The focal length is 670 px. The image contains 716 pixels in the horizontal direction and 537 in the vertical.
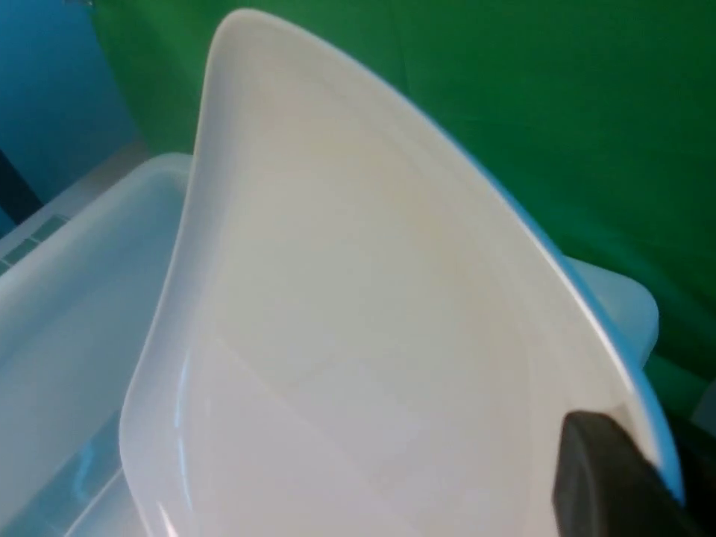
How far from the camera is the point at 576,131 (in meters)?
0.320

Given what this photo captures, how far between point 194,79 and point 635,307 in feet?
1.123

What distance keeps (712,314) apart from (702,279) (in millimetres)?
23

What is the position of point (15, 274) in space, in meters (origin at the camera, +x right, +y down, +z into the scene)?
(-0.237, 0.005, 0.476)

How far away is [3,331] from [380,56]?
314 millimetres

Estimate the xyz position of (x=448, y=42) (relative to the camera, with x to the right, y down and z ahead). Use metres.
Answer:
(0.044, -0.110, 0.331)

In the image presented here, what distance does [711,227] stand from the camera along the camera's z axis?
0.309 metres

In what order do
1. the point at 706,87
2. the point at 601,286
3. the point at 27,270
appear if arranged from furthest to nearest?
1. the point at 27,270
2. the point at 601,286
3. the point at 706,87

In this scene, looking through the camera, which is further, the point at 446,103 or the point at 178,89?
the point at 178,89

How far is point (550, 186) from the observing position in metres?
0.353

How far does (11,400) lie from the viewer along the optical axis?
18.85 inches

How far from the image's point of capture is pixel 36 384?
1.608 feet

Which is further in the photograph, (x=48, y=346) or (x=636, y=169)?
(x=48, y=346)

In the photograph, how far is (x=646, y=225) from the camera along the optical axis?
332 millimetres

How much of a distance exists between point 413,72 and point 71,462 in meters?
0.392

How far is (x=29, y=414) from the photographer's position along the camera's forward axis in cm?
49.1

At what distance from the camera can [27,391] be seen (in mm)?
486

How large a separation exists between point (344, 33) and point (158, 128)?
266 mm

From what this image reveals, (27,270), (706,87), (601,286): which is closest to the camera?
(706,87)

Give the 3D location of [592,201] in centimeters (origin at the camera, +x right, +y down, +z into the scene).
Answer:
(11.9, -3.4, 34.2)

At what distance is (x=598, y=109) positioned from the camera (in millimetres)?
305

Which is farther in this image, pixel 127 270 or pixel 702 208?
pixel 127 270
